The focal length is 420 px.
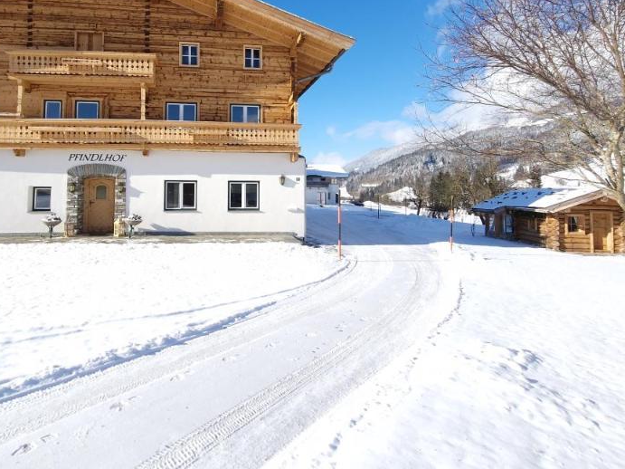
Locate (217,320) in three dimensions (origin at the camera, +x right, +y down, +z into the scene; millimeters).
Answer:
(-1698, 1427, 7564)

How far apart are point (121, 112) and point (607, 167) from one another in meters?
17.5

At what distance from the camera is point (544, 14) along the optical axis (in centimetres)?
700

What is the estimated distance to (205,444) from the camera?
4.07 m

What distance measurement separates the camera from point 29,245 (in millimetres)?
14537

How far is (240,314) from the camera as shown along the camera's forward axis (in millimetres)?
8054

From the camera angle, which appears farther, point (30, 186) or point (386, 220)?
point (386, 220)

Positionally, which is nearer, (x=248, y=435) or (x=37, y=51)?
(x=248, y=435)

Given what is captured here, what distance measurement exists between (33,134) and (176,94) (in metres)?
6.17

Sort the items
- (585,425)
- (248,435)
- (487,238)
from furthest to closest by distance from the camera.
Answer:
(487,238) → (585,425) → (248,435)

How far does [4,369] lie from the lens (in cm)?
511

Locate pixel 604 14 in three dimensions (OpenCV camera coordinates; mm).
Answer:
(4773, -3666, 7024)

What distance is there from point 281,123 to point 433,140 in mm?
11129

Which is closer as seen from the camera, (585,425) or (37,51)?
(585,425)

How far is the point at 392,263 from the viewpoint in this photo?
15159 mm

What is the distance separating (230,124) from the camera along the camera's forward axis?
17.3 meters

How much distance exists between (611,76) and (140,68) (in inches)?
632

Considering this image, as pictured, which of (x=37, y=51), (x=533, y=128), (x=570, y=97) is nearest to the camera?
(x=570, y=97)

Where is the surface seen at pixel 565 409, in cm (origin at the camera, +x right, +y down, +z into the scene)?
(288, 194, 568)

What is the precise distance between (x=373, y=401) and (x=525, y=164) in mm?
6117

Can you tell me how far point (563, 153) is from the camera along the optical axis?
28.3 feet

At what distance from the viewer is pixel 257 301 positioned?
8998 mm

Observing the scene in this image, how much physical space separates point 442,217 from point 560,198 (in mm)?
24797
